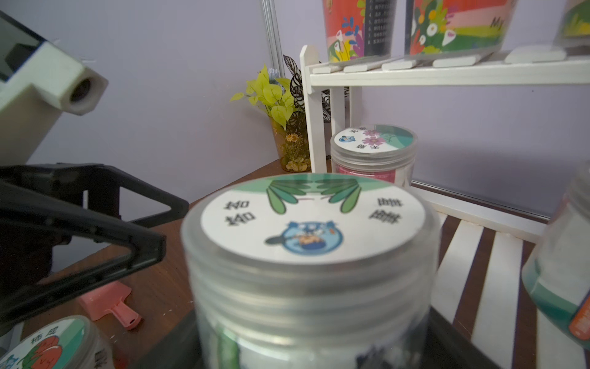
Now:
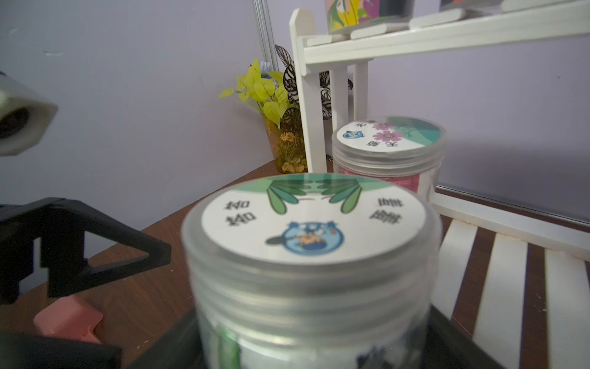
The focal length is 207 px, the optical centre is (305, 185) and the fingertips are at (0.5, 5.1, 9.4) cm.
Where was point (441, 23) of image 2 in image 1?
[400, 69]
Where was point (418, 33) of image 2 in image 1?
[388, 73]
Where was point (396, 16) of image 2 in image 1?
[377, 56]
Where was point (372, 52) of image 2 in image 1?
[359, 82]
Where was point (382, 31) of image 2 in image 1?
[364, 69]
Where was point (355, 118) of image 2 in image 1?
[350, 125]
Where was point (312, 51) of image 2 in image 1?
[316, 77]
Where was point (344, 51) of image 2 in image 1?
[339, 79]
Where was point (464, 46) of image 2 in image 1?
[414, 86]
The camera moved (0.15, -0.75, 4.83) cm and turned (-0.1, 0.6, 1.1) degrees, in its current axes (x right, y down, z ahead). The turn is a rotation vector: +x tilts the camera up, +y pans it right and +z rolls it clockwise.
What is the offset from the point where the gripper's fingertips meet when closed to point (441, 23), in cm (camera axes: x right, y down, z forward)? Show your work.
Match in image 1: (400, 69)
Lens distortion: small
Without the rotation = (400, 69) rotated by (0.1, -0.6, -1.1) degrees = (395, 67)
Shift in x = 395 - 441 = -46 px
Pixels from centre = 395 - 305 = 90 px
Depth = (focal length * move right - pixels from centre * move ahead) / shift = (207 * 0.15 - 90 * 4.83) / (-46) = (31.05 - 434.7) / (-46) = -403.65 / (-46) = 8.8 cm
Right of the camera ~ 5.7 cm
Down from the camera ~ -6.5 cm
Offset = (right, down, depth) - fingertips = (5.7, -6.5, 8.8) - (0.5, 5.1, 9.4) = (5.2, -11.6, -0.6) cm
Would closing now pinch that exact spot? no
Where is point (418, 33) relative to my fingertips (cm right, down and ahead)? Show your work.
Match in image 1: (388, 73)
Lens distortion: small
Without the rotation = (388, 73) rotated by (0.1, -0.6, -1.1) degrees = (383, 71)
Shift in y = 71 - 33 = 38 px
Pixels from centre = 71 - 185 = -114 px
Depth = (focal length * move down - pixels from centre * move ahead) / shift = (207 * (-0.75) - (-114) * 4.83) / 38 = (-155.25 - (-550.62)) / 38 = 395.37 / 38 = 10.4 cm
Right of the camera ~ 5.7 cm
Down from the camera ~ -7.2 cm
Offset = (right, down, depth) - fingertips = (5.7, -7.2, 10.4) - (0.5, 5.1, 9.4) = (5.2, -12.3, 1.0) cm
Would closing now pinch that exact spot? no
